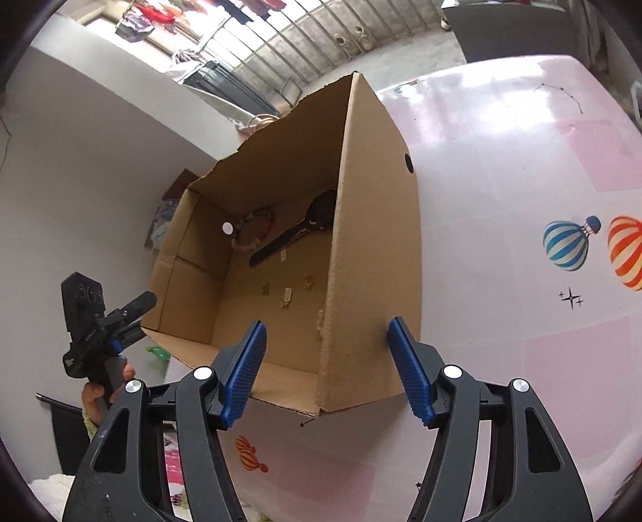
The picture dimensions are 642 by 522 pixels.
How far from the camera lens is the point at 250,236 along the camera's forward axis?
0.942 feet

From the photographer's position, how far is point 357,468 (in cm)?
10.8

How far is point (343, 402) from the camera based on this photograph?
3.16 inches

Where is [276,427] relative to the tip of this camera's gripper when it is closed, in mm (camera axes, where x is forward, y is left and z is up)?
(23, 39, -84)

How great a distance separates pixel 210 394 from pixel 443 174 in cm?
18.3

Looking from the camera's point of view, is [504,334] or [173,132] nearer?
[504,334]

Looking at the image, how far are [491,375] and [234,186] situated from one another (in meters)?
0.289

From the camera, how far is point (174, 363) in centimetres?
29.1

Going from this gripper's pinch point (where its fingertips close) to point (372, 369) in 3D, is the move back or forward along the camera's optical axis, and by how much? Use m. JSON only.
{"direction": "back", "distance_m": 0.032}

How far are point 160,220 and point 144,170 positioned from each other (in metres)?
0.285

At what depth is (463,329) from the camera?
11.3 cm

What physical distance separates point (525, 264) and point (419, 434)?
0.106 m

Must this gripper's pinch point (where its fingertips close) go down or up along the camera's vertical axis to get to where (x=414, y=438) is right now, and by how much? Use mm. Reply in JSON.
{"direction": "down", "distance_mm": 55}

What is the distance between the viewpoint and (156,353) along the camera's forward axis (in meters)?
0.964

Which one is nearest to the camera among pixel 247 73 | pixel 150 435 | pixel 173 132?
pixel 150 435

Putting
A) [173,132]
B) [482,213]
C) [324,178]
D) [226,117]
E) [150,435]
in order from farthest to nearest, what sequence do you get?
[226,117] → [173,132] → [324,178] → [482,213] → [150,435]

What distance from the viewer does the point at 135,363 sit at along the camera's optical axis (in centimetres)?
87.9

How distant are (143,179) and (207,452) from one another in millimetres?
1342

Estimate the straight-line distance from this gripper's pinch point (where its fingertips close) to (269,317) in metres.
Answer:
0.112

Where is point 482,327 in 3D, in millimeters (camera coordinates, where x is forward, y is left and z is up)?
(106, -80, -32)

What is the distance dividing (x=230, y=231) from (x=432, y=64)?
1.407 m

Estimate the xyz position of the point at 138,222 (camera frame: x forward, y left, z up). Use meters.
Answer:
(1.060, 1.045, 0.232)

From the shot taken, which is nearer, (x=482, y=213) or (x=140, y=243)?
(x=482, y=213)

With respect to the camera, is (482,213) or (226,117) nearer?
(482,213)

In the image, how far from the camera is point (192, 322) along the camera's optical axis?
0.845 ft

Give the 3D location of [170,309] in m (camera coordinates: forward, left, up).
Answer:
(0.239, 0.179, -0.052)

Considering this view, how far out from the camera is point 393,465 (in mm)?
98
